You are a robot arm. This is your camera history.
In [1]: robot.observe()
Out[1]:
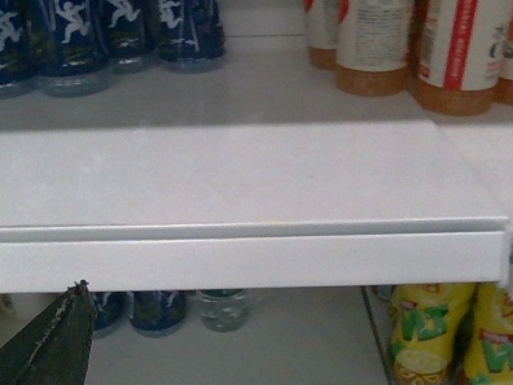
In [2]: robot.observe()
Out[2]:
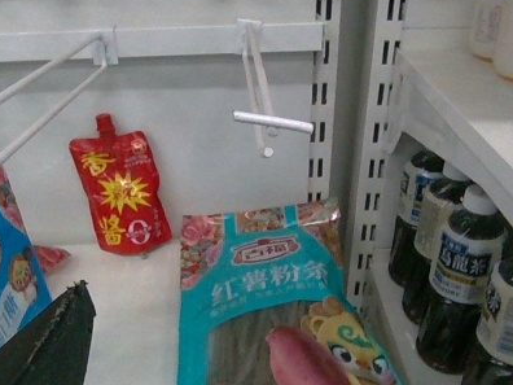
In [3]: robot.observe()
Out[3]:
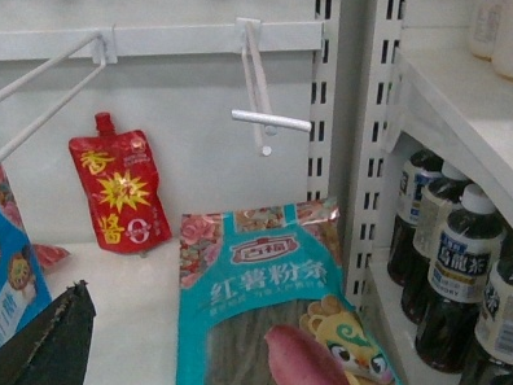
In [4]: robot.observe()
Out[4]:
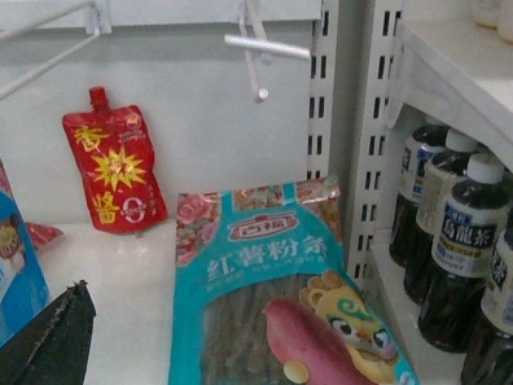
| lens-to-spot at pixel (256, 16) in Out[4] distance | 51.8 cm |
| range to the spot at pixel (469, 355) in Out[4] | 47.8 cm |
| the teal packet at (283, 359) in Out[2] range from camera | 44.2 cm |
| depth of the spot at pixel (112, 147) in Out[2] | 60.2 cm |
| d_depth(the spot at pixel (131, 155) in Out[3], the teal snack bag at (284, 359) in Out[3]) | 16.8 cm |
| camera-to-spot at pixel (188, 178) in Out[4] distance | 64.2 cm |
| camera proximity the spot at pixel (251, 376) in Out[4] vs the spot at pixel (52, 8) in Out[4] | The spot at pixel (251, 376) in Out[4] |
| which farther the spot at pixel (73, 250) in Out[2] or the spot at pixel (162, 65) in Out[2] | The spot at pixel (73, 250) in Out[2] |
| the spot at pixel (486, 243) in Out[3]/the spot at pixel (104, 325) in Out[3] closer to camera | The spot at pixel (486, 243) in Out[3] |
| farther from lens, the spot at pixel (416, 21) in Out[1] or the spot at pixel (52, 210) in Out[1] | The spot at pixel (416, 21) in Out[1] |
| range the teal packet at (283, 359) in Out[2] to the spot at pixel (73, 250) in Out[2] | 34.3 cm |
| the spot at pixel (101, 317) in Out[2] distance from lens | 55.8 cm |
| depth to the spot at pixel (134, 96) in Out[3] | 58.4 cm |
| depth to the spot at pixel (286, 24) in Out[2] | 53.5 cm |
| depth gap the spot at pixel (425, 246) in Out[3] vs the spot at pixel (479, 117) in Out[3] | 16.3 cm |
